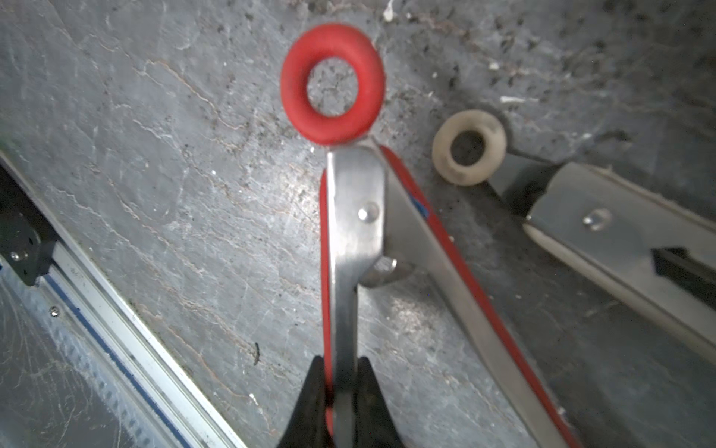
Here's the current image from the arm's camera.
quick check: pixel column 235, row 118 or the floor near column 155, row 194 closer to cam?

Pixel column 235, row 118.

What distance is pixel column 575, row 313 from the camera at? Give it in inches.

4 in.

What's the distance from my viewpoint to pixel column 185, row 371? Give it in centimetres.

19 cm.

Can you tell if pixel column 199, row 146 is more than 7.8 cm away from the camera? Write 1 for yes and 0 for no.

1

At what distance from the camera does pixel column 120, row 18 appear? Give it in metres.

0.13 m.

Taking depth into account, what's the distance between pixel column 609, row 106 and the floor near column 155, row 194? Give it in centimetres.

22 cm.

